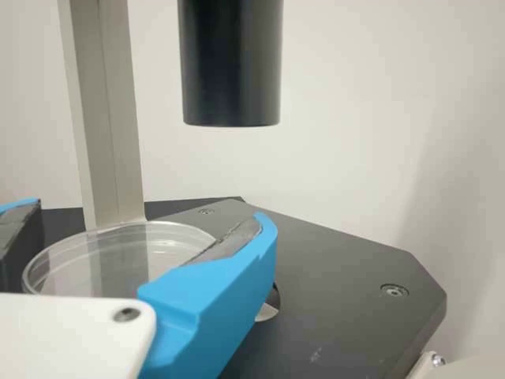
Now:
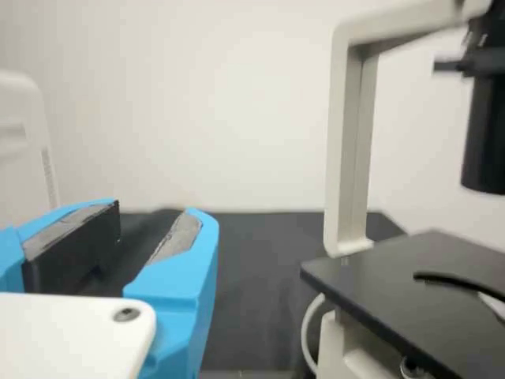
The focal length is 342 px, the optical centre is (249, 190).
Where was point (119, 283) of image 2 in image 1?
out of view
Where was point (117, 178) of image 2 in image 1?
out of view
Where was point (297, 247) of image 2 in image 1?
hidden
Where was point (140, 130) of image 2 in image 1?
out of view
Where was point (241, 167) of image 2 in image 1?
[62, 129]
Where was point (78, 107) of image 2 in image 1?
out of view
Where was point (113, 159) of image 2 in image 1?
out of view
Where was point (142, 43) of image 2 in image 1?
out of view
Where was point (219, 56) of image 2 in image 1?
out of view
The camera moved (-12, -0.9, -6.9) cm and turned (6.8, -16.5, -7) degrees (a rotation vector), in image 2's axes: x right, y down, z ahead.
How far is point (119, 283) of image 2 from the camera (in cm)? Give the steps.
In image 1: out of view, so can't triangulate
Estimated depth ≈ 49.8 cm
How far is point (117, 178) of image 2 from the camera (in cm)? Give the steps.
In image 1: out of view, so can't triangulate
Estimated depth ≈ 81.9 cm
